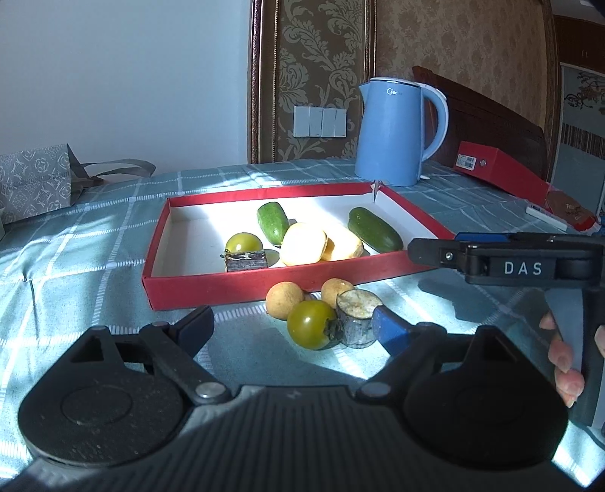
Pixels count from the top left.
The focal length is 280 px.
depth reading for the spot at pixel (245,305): 22.5 centimeters
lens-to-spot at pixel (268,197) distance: 38.8 centimeters
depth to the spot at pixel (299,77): 68.1 centimeters
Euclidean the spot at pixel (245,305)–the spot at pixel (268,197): 19.8 centimeters
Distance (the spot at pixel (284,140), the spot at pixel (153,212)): 46.7 centimeters
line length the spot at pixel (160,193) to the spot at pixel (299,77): 50.0 centimeters
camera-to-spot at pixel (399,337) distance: 10.7 centimeters
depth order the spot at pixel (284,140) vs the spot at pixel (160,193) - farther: the spot at pixel (284,140)
